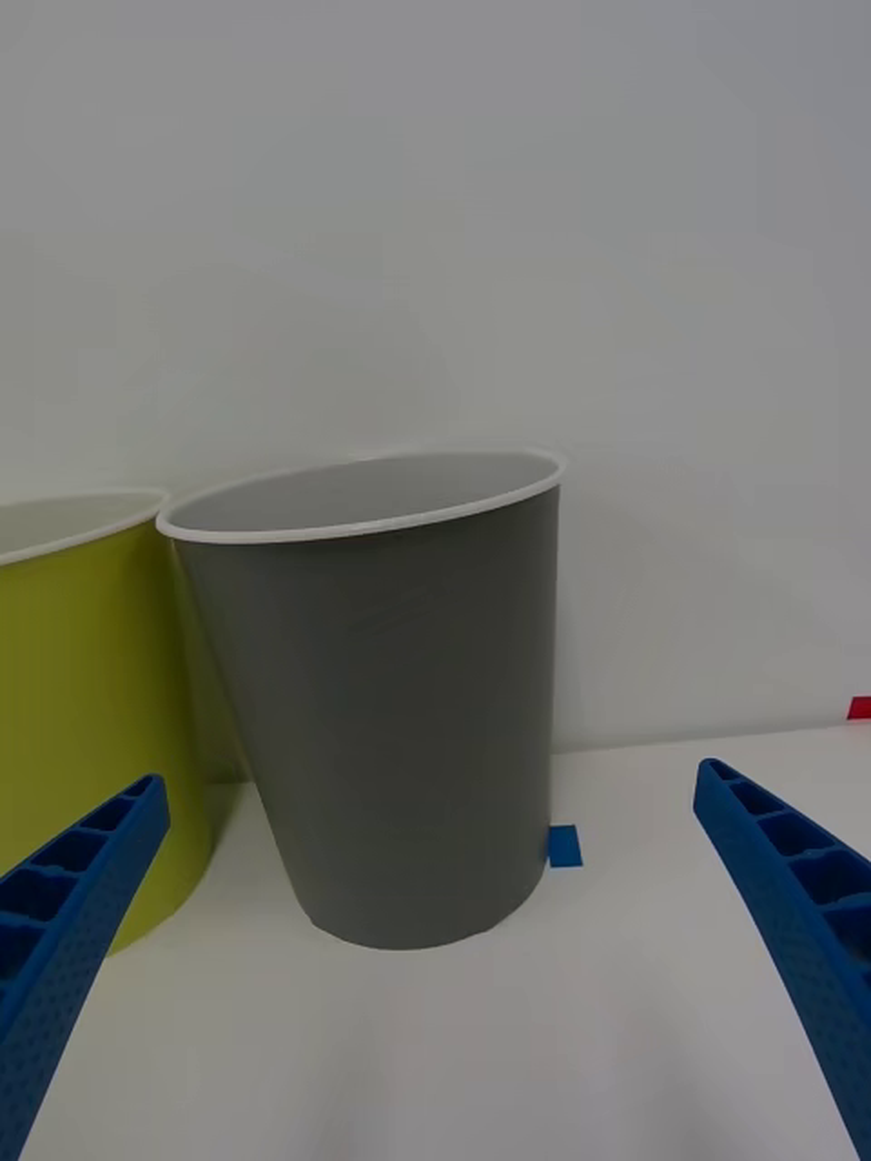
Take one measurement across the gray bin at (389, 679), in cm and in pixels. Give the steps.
Actual size ≈ 28.6 cm
Opposite edges: (357, 461), (411, 948)
Size in pixels = √((411 - 357)² + (948 - 461)²) = 490 px
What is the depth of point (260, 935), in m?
0.384
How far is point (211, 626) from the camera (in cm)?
32.9
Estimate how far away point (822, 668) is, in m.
0.505
